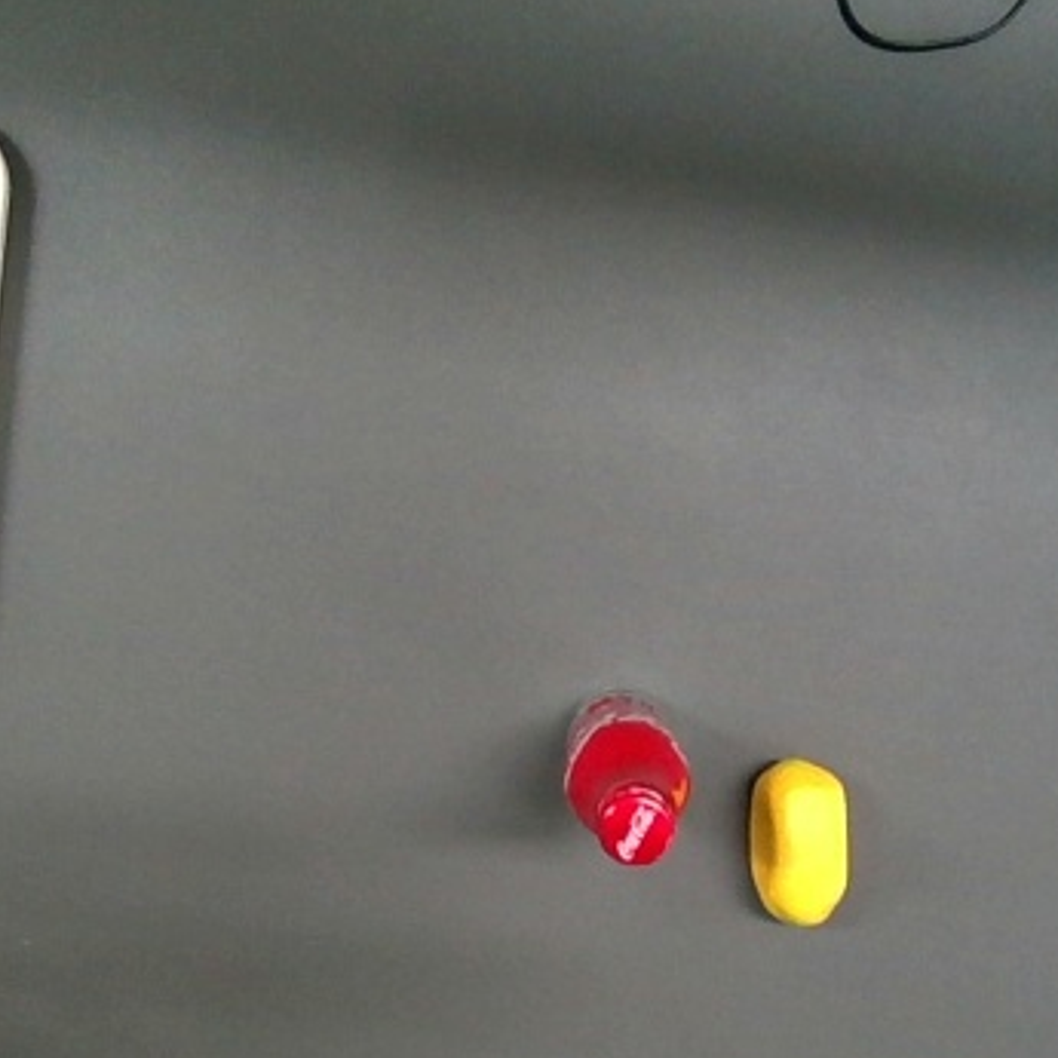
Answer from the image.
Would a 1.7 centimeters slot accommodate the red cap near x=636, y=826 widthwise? No.
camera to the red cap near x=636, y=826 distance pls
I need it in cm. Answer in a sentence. Looking through the camera, the red cap near x=636, y=826 is about 41.7 centimeters away.
